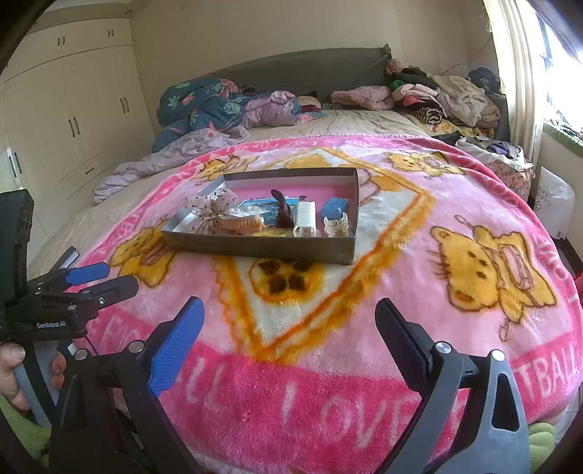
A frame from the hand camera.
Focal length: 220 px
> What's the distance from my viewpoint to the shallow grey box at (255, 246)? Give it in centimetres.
28.5
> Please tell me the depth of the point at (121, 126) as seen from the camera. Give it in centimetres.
182.6
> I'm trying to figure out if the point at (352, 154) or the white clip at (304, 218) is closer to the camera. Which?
white clip at (304, 218)
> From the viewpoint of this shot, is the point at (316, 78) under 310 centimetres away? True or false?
True
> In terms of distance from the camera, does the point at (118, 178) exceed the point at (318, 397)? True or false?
True
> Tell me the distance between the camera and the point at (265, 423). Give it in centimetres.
14.2
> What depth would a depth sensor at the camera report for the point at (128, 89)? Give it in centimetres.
174.9
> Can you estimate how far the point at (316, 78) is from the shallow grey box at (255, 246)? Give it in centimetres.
202.5
